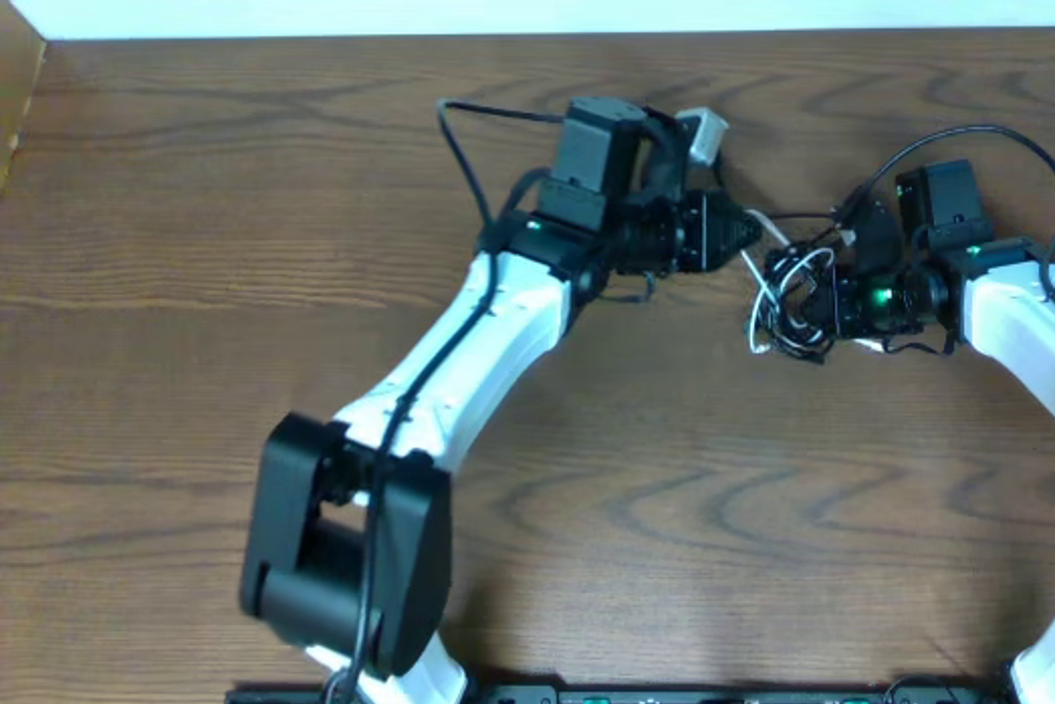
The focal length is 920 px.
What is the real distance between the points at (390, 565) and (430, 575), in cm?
3.0
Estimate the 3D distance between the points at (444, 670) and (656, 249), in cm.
34.6
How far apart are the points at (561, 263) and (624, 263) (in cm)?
11.9
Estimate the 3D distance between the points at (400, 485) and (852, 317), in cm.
48.3
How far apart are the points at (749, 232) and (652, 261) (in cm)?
11.5
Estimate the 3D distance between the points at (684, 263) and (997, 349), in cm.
24.3
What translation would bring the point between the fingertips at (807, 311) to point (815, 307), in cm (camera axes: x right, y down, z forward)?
0.7, -0.4, -0.6
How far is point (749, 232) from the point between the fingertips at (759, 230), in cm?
1.4
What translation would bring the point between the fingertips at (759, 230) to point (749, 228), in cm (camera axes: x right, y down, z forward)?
-1.0, 0.0, -1.0
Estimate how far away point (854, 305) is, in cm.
81.2
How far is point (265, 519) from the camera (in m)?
0.463
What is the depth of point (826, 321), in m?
0.823
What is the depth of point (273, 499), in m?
0.459
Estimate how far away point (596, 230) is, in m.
0.647
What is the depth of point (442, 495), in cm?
45.2
